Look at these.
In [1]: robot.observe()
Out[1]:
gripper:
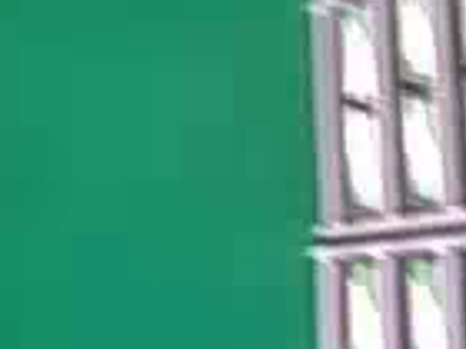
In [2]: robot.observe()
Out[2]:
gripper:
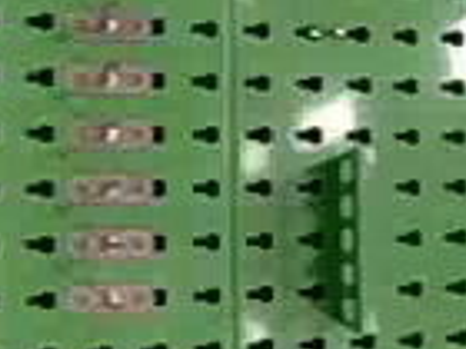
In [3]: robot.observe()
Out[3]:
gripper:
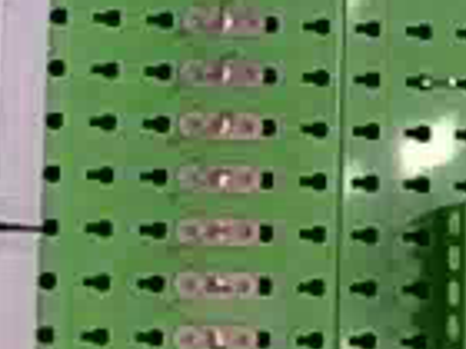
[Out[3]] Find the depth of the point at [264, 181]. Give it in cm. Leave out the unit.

68.7

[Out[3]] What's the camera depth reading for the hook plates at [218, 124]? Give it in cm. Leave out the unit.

67.9

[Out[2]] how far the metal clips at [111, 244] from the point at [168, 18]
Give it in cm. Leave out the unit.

21.4

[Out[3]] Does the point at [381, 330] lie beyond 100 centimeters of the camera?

No

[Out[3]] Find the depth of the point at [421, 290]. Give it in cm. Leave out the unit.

67.8

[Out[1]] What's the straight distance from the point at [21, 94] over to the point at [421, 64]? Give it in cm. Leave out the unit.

24.4

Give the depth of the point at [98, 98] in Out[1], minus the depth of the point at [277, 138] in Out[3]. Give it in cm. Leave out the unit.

-31.1

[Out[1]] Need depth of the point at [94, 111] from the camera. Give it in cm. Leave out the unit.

36.5

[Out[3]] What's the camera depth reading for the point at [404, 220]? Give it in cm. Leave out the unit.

67.6

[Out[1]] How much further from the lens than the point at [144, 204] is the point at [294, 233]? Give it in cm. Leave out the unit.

8.8

